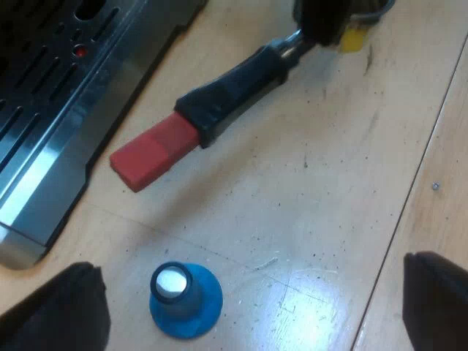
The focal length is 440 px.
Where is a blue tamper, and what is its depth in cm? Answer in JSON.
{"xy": [186, 299], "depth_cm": 25.9}
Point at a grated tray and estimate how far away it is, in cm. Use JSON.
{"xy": [28, 139], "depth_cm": 31.1}
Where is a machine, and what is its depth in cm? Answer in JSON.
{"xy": [43, 110], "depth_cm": 31.9}
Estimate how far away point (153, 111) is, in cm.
38.4
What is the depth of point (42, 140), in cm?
31.1
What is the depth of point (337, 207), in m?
0.342
